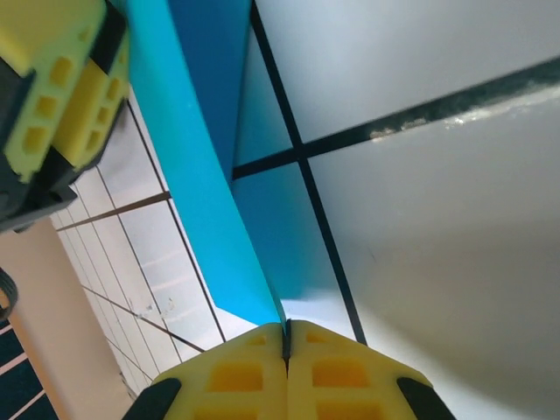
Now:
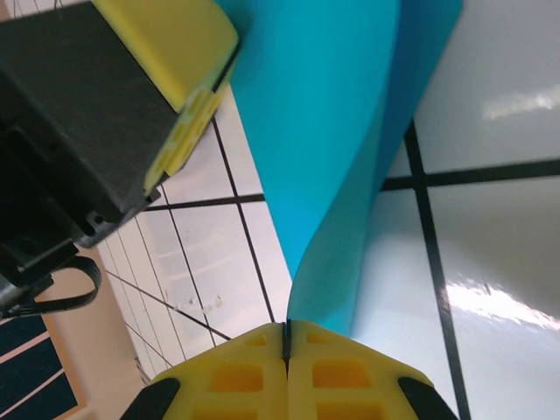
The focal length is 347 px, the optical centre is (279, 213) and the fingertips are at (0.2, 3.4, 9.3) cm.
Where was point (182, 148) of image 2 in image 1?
[79, 134]
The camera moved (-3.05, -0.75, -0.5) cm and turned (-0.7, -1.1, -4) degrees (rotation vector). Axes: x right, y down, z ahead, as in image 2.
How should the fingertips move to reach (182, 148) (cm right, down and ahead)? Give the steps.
Same point in image 1: (79, 134)
Lens distortion: small
With the camera's turn undone = (79, 134) rotated by (0.7, 1.1, 4) degrees = (93, 117)
Disparity in x = 93 - 182 = -89 px
Pixels from centre = 93 - 279 = -186 px
Depth = (focal length · move right - pixels from centre · move ahead) / disparity = (347 · (-3.05) - (-186) · (-0.5)) / (-89) = (-1058.35 - 93) / (-89) = -1151.35 / (-89) = 12.9 cm
Right of the camera = (x - centre x) · depth / focal length = (182 - 279) · 12.9 / 347 = -3.6 cm
Down from the camera = (y - centre y) · depth / focal length = (148 - 213) · 12.9 / 347 = -2.4 cm
Offset = (right, down, depth) - fingertips = (-3.6, -2.4, 12.9) - (0.2, 3.4, 9.3) = (-3.8, -5.8, 3.6) cm
Would closing now pinch that exact spot? no
